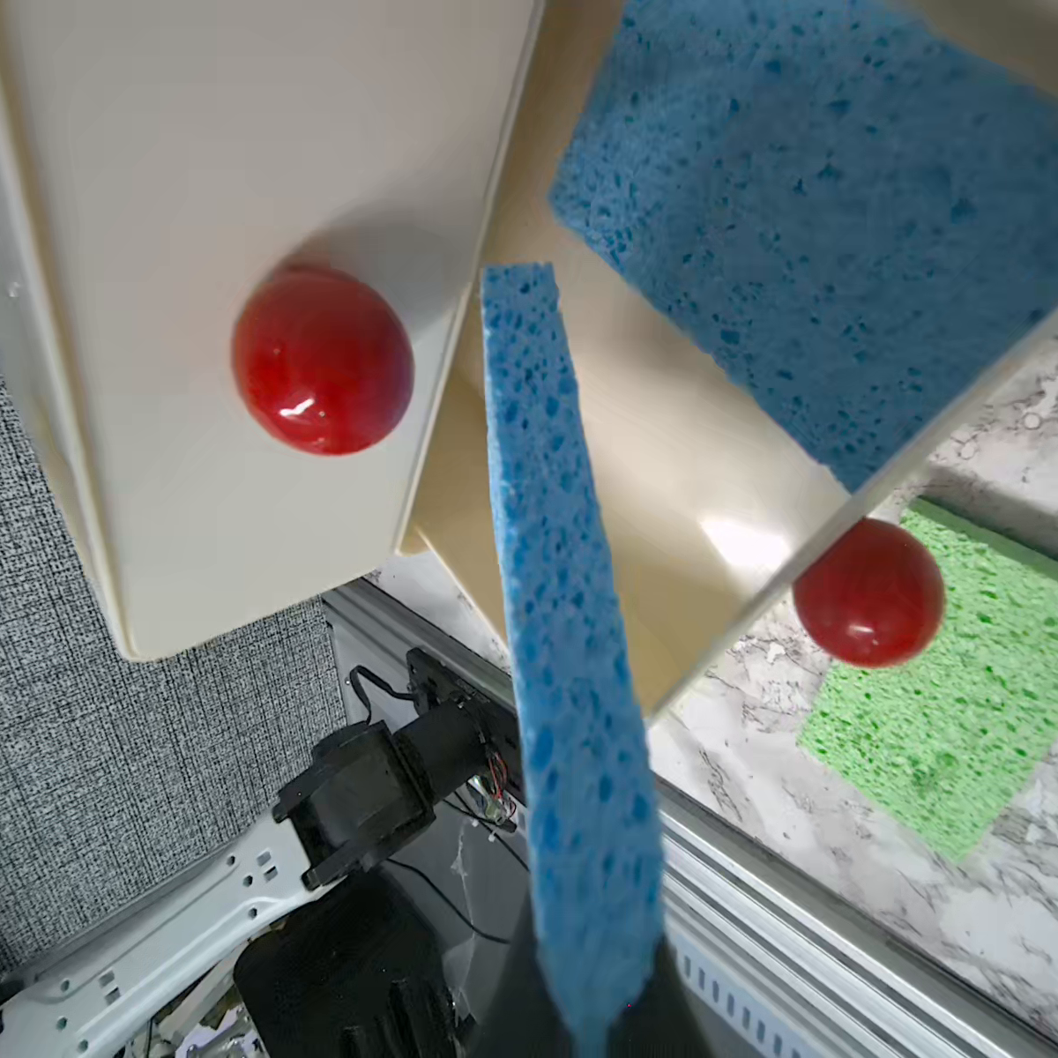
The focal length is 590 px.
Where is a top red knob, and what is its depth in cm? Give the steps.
Location: (324, 361)
Opposite edges: (283, 443), (363, 283)
Span in the image = √((363 - 283)² + (443 - 283)²) = 179 px
Real span ≈ 2.9 cm
Depth = focal length × real span / span in the image = 590 × 2.9 / 179 = 9.6 cm
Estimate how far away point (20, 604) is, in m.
0.527
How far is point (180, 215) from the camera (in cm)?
8.9
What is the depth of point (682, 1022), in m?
0.059
